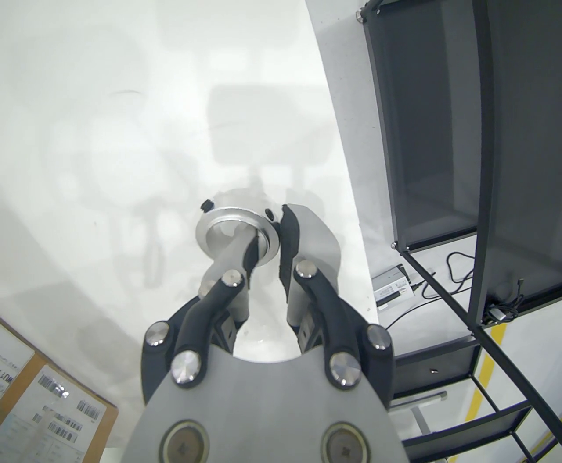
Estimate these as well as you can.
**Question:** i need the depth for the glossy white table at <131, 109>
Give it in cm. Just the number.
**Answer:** 10.5

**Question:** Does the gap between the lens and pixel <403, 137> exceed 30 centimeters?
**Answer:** Yes

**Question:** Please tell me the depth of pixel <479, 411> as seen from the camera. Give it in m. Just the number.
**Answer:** 1.357

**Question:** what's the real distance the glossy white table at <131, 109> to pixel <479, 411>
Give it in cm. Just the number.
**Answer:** 257.4

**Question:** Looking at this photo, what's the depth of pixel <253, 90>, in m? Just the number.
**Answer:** 0.104

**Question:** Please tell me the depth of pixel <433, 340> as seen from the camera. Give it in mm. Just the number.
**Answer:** 1114

